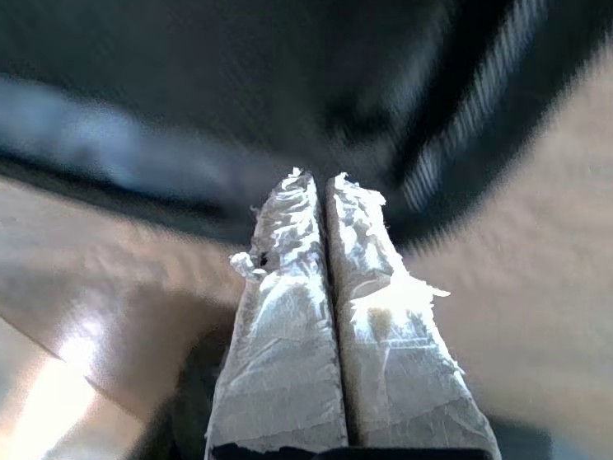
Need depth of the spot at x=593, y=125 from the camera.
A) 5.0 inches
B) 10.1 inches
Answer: B)
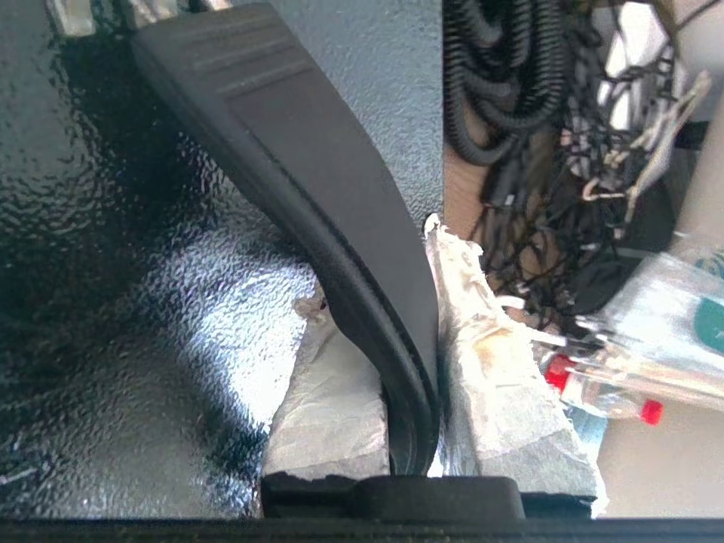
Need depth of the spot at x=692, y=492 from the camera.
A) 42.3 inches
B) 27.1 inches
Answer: B)
